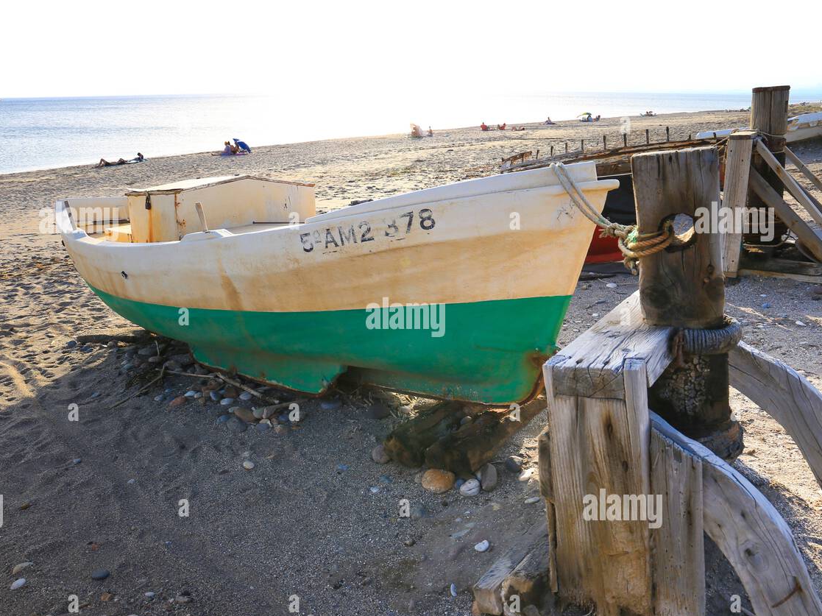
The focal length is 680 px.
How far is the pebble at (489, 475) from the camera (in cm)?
395.7
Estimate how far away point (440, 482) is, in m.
4.00
